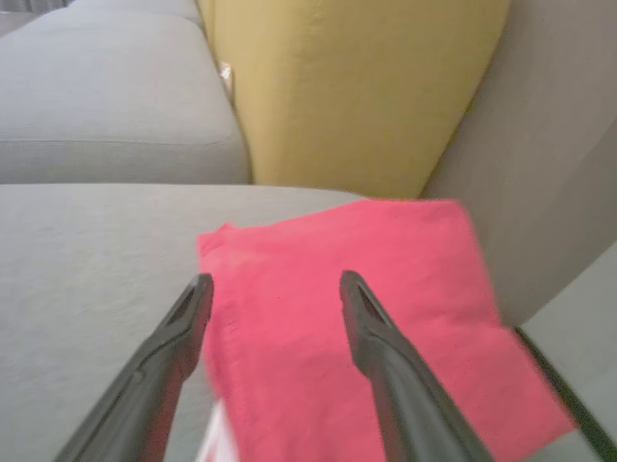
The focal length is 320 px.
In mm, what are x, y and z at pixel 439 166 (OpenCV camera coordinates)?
(225, -111, 585)

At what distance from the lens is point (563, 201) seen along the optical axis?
44.2 cm

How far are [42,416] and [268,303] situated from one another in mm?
125

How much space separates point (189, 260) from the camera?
0.770ft

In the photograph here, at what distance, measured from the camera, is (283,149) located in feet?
1.615

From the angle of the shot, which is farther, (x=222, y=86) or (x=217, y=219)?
(x=222, y=86)

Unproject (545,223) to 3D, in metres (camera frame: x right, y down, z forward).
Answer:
(0.324, -0.009, 0.466)

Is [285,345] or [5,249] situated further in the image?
[5,249]

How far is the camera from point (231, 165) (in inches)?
21.16

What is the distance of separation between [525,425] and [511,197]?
394mm

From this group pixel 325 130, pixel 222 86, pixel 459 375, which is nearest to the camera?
pixel 459 375

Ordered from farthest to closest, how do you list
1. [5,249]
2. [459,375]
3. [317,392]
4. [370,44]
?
[370,44]
[5,249]
[459,375]
[317,392]

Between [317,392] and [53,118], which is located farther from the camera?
[53,118]

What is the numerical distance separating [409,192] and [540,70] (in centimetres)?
23.9

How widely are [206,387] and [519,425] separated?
0.167 meters

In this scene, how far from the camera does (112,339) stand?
0.169 m

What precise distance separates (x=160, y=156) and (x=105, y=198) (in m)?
0.210

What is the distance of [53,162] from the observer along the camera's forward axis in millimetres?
413

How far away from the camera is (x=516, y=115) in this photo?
0.470m

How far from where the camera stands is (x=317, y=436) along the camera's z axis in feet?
0.449

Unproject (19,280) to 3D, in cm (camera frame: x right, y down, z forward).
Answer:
(-18.9, 3.1, 18.2)

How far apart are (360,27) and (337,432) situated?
16.67 inches

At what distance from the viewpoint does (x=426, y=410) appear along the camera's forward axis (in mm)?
62
